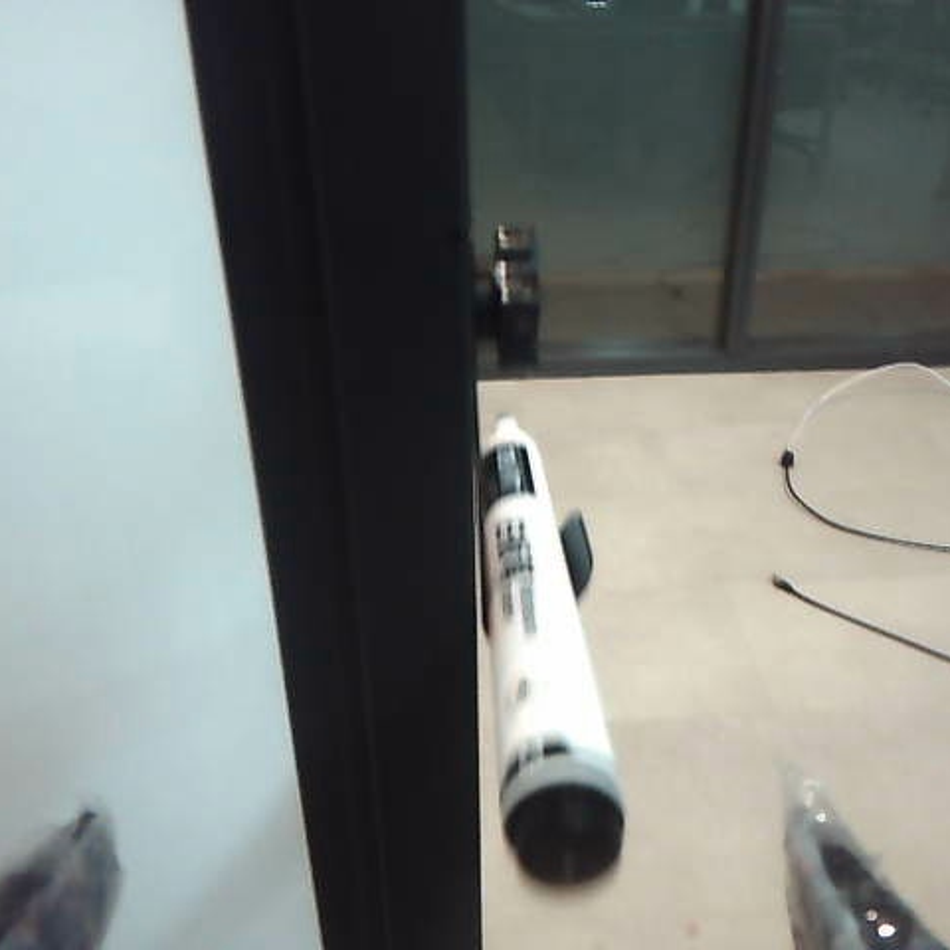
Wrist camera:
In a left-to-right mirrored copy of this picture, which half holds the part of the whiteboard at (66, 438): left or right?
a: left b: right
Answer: b
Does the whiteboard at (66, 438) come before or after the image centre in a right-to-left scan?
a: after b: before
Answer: a
